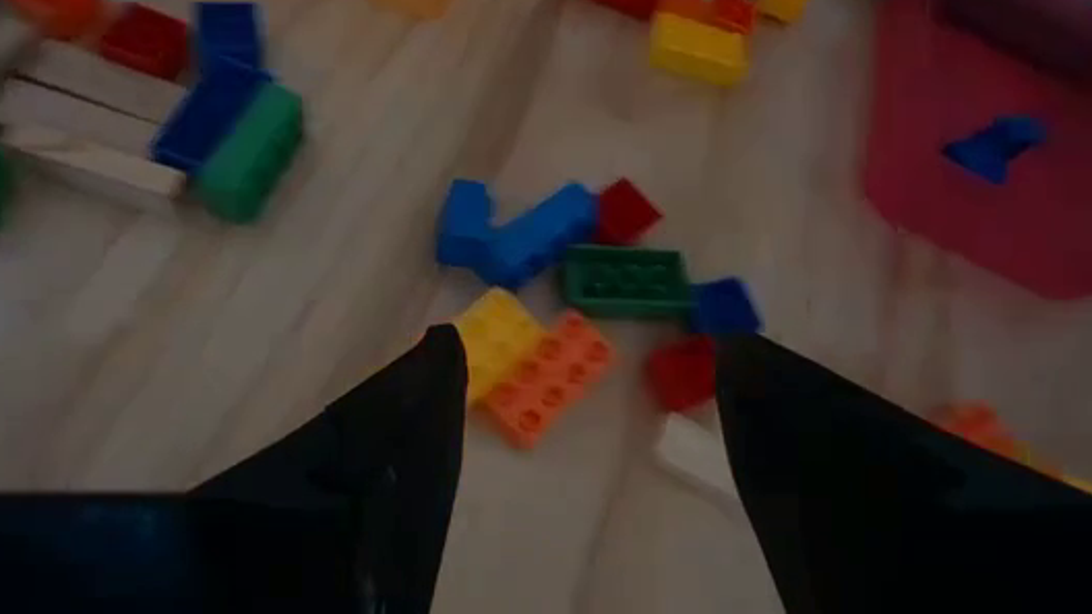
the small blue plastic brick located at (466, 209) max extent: 4.3 cm
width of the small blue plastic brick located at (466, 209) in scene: 2.4 cm
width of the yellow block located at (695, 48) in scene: 3.5 cm
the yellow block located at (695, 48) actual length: 6.5 cm
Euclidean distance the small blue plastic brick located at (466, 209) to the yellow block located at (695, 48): 21.4 cm
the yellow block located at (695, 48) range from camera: 44.2 cm
